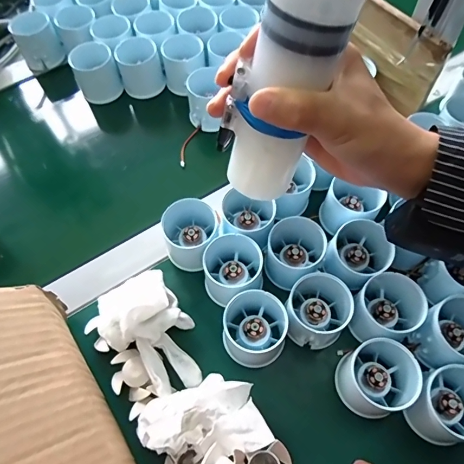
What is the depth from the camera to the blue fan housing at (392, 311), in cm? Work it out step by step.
Opposite edges: (354, 308), (428, 308)
Actual span across the line of sight ~ 6.4 cm
Apparent span = 428 - 354 = 74 px
Focal length ~ 390 px
Depth = focal length * actual span / apparent span = 390 * 6.4 / 74 = 33.7 cm
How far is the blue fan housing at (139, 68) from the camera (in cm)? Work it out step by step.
Opposite edges: (131, 37), (150, 98)
Actual span across the line of sight ~ 8.1 cm
Apparent span = sqrt((150 - 131)**2 + (98 - 37)**2) = 64 px
Depth = focal length * actual span / apparent span = 390 * 8.1 / 64 = 49.4 cm
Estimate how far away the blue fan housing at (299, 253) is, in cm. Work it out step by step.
Opposite edges: (289, 216), (289, 291)
Actual span across the line of sight ~ 6.9 cm
Apparent span = 291 - 216 = 75 px
Depth = focal length * actual span / apparent span = 390 * 6.9 / 75 = 35.9 cm
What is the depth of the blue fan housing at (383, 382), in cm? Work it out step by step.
Opposite edges: (334, 377), (422, 377)
Actual span across the line of sight ~ 7.1 cm
Apparent span = 422 - 334 = 88 px
Depth = focal length * actual span / apparent span = 390 * 7.1 / 88 = 31.5 cm
